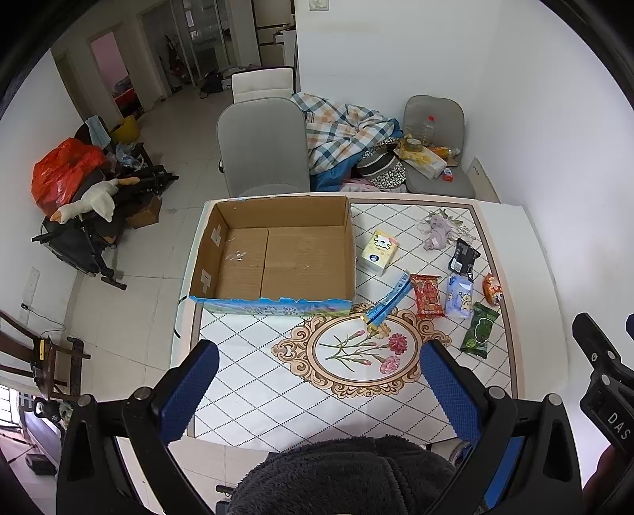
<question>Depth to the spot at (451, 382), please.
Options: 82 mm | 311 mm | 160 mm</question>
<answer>82 mm</answer>
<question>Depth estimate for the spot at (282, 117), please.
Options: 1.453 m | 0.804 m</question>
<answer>0.804 m</answer>
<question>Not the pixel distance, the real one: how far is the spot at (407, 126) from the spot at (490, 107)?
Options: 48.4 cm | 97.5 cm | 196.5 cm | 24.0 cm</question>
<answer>48.4 cm</answer>
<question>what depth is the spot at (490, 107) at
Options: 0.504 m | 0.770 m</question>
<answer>0.770 m</answer>
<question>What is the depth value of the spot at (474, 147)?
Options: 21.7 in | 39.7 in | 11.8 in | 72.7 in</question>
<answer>39.7 in</answer>
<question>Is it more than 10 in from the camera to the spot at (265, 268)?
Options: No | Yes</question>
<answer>Yes</answer>
